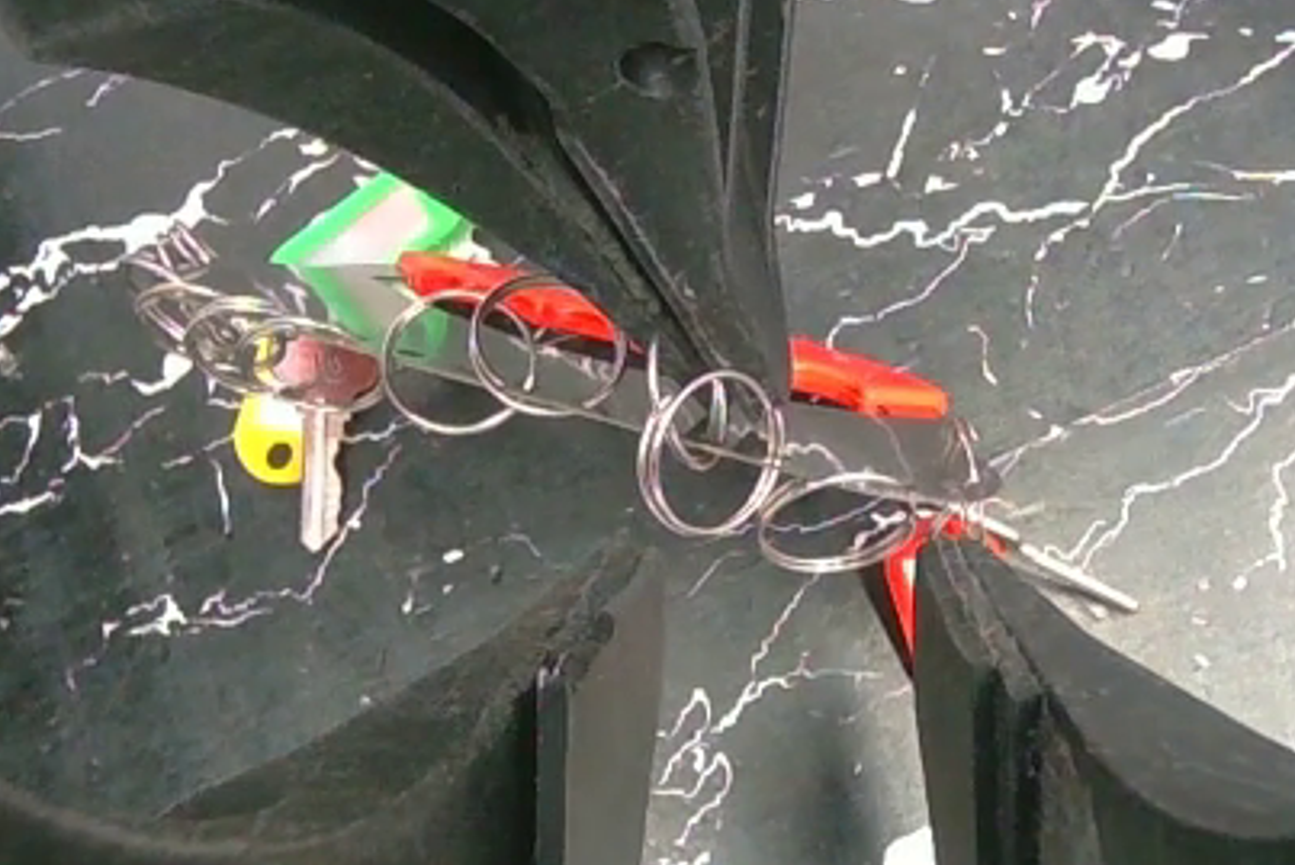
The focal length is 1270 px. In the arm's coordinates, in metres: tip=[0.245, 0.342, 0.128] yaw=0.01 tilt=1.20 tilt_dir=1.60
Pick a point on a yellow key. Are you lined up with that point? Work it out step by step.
Yellow key: pixel (268, 426)
Where the gripper would land if lowered straight down: (794, 658)
Gap right in the image ≈ -0.112 m
Gap up in the image ≈ 0.049 m
Image right, in the arm's axes = (cos(yaw), sin(yaw)) = (cos(0.01), sin(0.01)) = (1.000, 0.010)
Image up, in the arm's axes = (-sin(yaw), cos(yaw)) = (-0.010, 1.000)
Move = gap right · image right + gap up · image up = -0.112 · (1.000, 0.010) + 0.049 · (-0.010, 1.000) = (-0.112, 0.048) m
Goal = tip + move = (0.245, 0.342) + (-0.112, 0.048) = (0.133, 0.390) m
Length of the move = √((-0.112)² + 0.048²) = 0.122 m
Lined up (within 0.02 m)? 0.122 ≥ 0.02, so no
